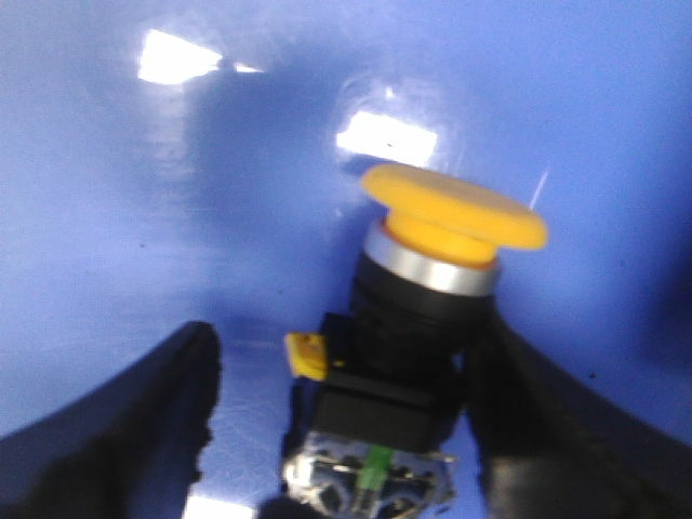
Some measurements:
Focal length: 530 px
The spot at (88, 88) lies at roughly 4.5 inches from the camera.
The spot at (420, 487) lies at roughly 4.5 inches from the camera.
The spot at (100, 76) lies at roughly 4.5 inches from the camera.
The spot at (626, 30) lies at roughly 4.8 inches from the camera.
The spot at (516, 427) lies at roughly 3.7 inches from the camera.
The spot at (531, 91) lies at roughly 4.9 inches from the camera.
